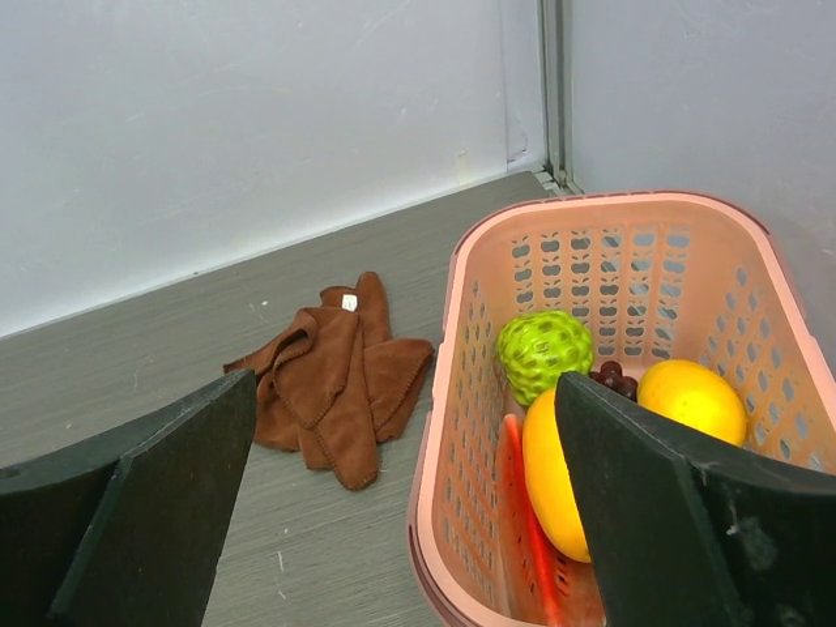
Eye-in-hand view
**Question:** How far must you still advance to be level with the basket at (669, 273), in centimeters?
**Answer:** Approximately 18.7 centimeters

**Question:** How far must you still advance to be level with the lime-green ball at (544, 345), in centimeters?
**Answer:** Approximately 14.3 centimeters

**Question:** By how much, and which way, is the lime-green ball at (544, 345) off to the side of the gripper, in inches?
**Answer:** 3.9 inches to the right

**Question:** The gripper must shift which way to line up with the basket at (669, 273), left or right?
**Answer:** Right

